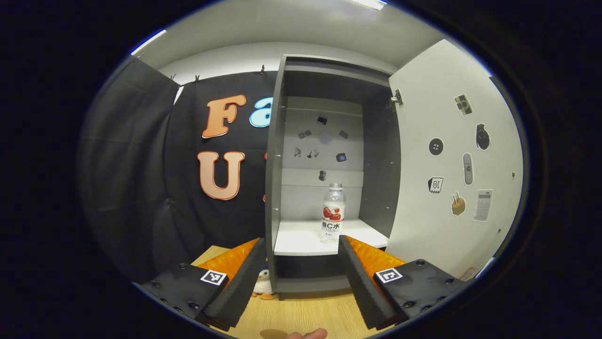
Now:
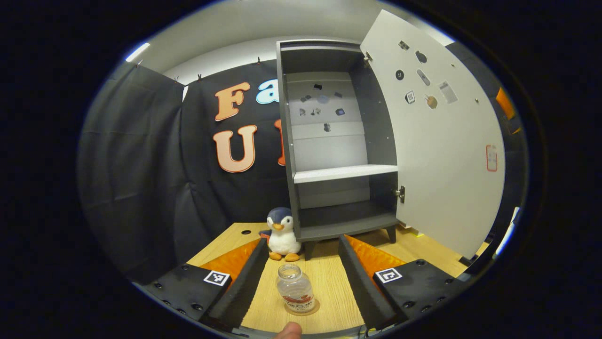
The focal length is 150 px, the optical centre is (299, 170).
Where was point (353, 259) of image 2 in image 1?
on the gripper
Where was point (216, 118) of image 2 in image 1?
[203, 135]
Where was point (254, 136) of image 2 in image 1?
[240, 165]
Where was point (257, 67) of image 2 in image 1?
[259, 78]
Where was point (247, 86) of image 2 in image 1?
[243, 101]
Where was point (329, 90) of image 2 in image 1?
[335, 127]
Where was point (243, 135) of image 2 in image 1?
[229, 161]
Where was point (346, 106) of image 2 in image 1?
[350, 150]
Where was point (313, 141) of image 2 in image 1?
[304, 189]
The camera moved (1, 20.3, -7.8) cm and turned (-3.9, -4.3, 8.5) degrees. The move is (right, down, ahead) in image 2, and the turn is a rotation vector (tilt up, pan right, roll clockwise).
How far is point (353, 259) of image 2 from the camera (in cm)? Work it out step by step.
Same point in image 1: it moves with the camera, so can't triangulate
Depth ≈ 9.4 cm
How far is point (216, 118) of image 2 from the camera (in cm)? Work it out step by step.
Same point in image 1: (203, 135)
Lens distortion: too large to triangulate
Depth ≈ 94.6 cm
